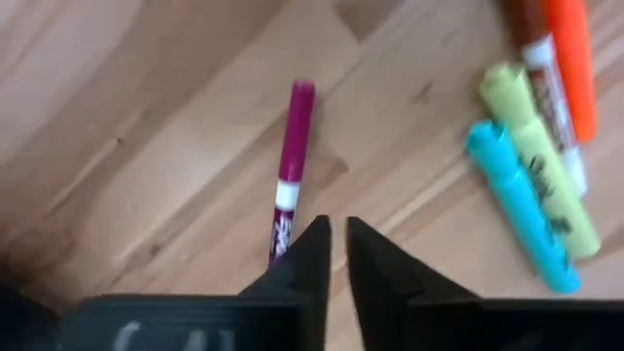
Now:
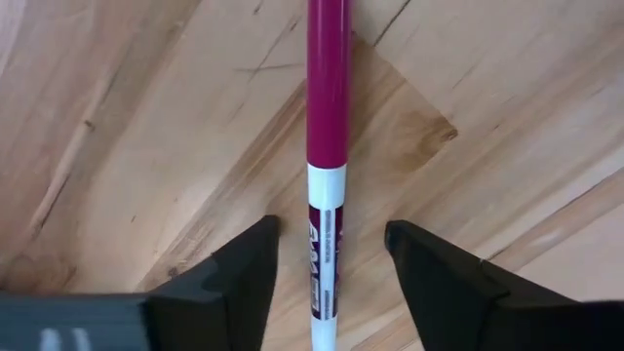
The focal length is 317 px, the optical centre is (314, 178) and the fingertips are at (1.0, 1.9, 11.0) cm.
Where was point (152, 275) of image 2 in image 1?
[137, 250]
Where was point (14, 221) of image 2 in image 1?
[36, 201]
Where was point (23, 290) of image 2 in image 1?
[24, 258]
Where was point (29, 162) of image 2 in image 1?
[68, 161]
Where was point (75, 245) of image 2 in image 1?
[82, 224]
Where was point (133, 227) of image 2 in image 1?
[131, 214]
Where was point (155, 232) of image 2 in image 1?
[148, 219]
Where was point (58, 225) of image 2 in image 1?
[74, 207]
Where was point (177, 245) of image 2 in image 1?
[163, 228]
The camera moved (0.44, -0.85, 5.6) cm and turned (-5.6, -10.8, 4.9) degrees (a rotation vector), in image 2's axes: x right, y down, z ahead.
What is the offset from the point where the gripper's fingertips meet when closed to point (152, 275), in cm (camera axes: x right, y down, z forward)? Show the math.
In image 1: (137, 250)
Lens distortion: small
With the camera's turn undone = (137, 250) rotated by (5.6, 10.8, -4.9) degrees = (216, 225)
Shift in x = 216 − 152 = 64 px
Pixels from centre = 216 − 314 = -98 px
Depth = (focal length × move right − pixels from centre × move ahead) ÷ shift = (317 × 0.44 − (-98) × 5.6) ÷ 64 = (139.48 − (-548.8)) ÷ 64 = 688.28 ÷ 64 = 10.8 cm
Right of the camera = (x − centre x) × depth ÷ focal length = (152 − 314) × 10.8 ÷ 317 = -5.5 cm
Down from the camera = (y − centre y) × depth ÷ focal length = (275 − 178) × 10.8 ÷ 317 = 3.3 cm
Offset = (right, down, depth) − fingertips = (-5.5, 3.3, 10.8) − (1.0, 1.9, 11.0) = (-6.5, 1.4, -0.2) cm
Between the fingers? no
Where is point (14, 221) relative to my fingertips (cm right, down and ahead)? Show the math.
In image 1: (36, 201)
Lens distortion: small
With the camera's turn undone = (36, 201) rotated by (5.6, 10.8, -4.9) degrees = (130, 187)
Shift in x = 130 − 14 = 116 px
Pixels from centre = 130 − 314 = -184 px
Depth = (focal length × move right − pixels from centre × move ahead) ÷ shift = (317 × 0.44 − (-184) × 5.6) ÷ 116 = (139.48 − (-1030.4)) ÷ 116 = 1169.88 ÷ 116 = 10.1 cm
Right of the camera = (x − centre x) × depth ÷ focal length = (14 − 314) × 10.1 ÷ 317 = -9.6 cm
Down from the camera = (y − centre y) × depth ÷ focal length = (221 − 178) × 10.1 ÷ 317 = 1.4 cm
Offset = (right, down, depth) − fingertips = (-9.6, 1.4, 10.1) − (1.0, 1.9, 11.0) = (-10.6, -0.5, -0.9) cm
Between the fingers? no
